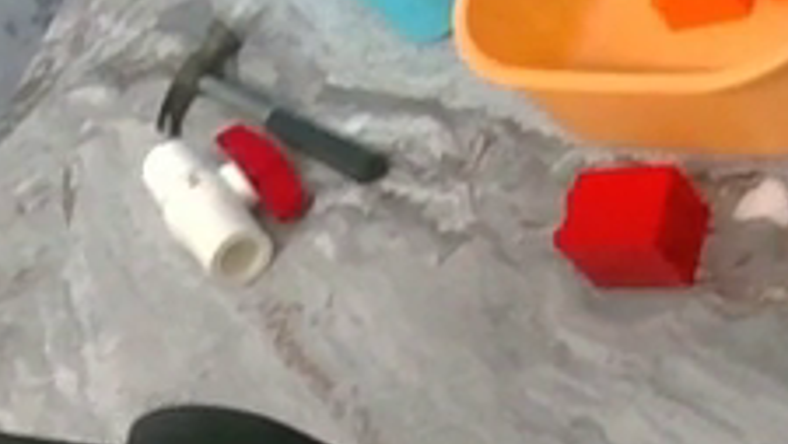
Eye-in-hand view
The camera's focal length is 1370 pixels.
What's the minimum gripper opening that fits around the red lego near 635,225 (centimetres)? Answer: About 4.9 cm, judging by the image.
How far back from the lens is the red lego near 635,225 (centimetres)? Answer: It's about 46.1 cm away.
